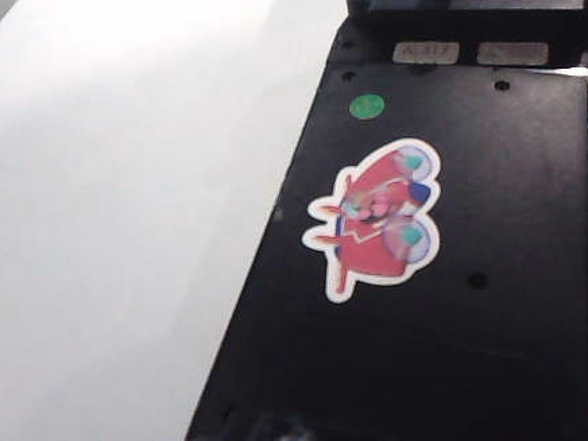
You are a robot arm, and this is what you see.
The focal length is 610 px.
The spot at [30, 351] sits 6.7 in from the camera.
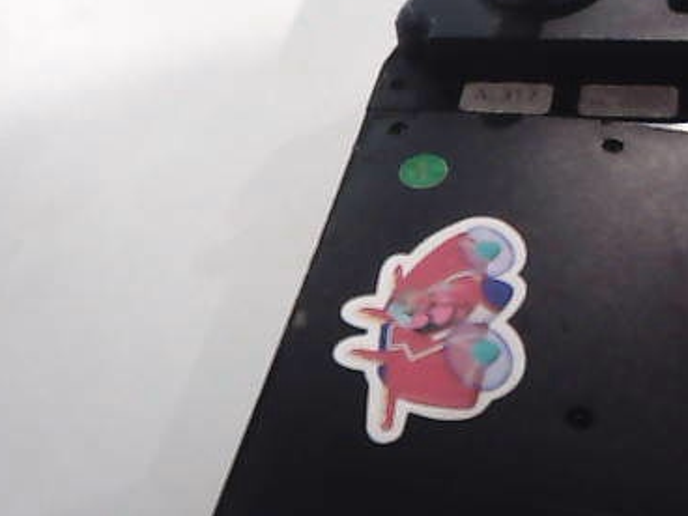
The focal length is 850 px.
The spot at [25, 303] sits 7.6 in from the camera.
